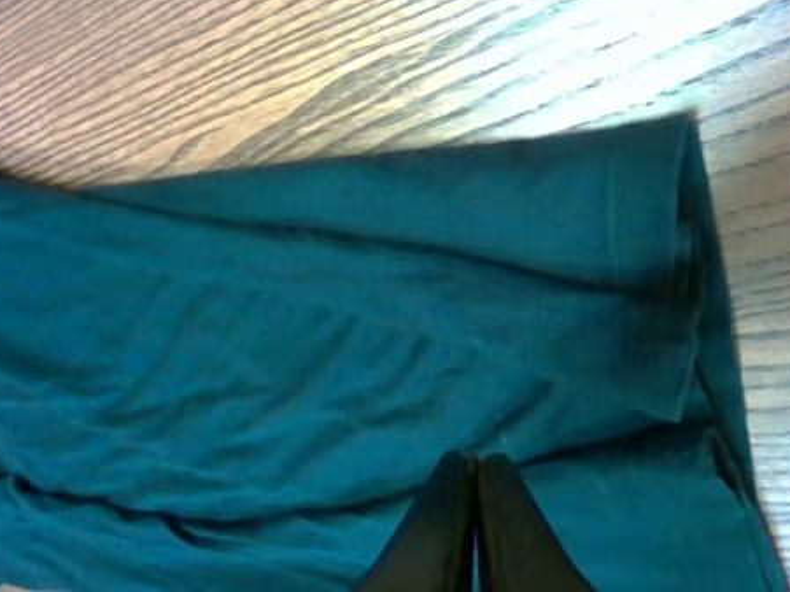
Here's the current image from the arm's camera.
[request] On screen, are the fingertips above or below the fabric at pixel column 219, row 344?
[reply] Below
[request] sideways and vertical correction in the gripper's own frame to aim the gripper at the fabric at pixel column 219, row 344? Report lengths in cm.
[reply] 12.4 cm to the left, 7.4 cm down
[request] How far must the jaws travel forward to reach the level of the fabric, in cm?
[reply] Roughly 16.3 cm
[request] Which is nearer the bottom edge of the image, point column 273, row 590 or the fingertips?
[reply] Point column 273, row 590
